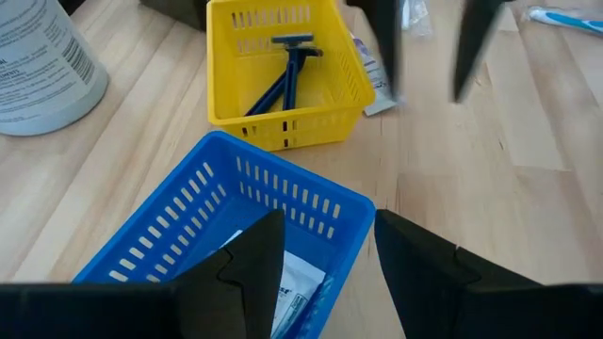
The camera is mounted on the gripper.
Prompt: Measure the straight-line distance from the blue bin at column 247, row 209 to the yellow bin at column 254, row 77.
Response: 141 mm

Prompt: Is the separation between the blue bin at column 247, row 209 and the camera under 400 mm? (yes/no)
Response: yes

Prompt: Quick check: how far is the surface at column 182, row 208 from the surface at column 40, row 76?
Response: 165 mm

Prompt: Depth of the surface at column 533, row 272 from the viewer?
Response: 200 mm

Prompt: Which of the two, the surface at column 40, row 76 or the surface at column 152, row 231, is further from the camera?
Response: the surface at column 40, row 76

Prompt: Compute the depth of the yellow bin at column 254, row 77 in camera coordinates.
Response: 297 mm

